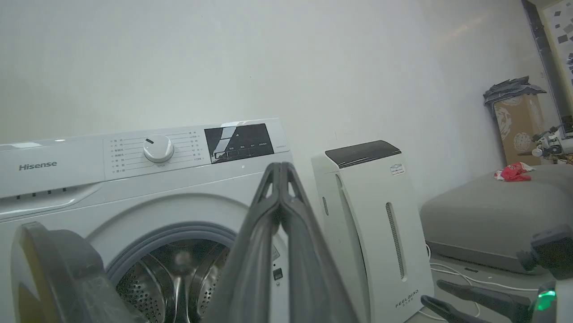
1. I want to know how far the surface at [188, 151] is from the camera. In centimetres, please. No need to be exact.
47 cm
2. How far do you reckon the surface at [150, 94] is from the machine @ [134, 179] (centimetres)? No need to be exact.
70 cm
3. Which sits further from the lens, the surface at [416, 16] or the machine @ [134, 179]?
The surface at [416, 16]
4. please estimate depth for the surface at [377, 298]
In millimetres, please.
810 mm
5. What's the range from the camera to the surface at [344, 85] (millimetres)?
1366 mm
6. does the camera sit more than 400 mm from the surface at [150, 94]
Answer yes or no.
Yes
